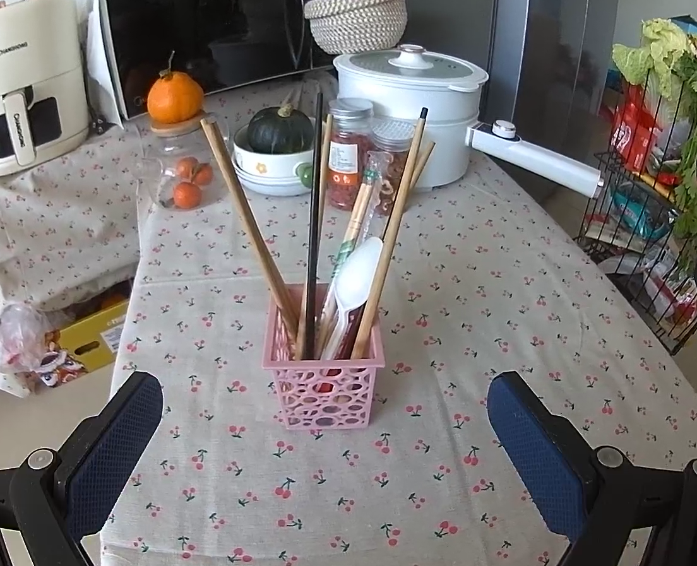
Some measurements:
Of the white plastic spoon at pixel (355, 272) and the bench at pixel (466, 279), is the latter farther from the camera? Yes
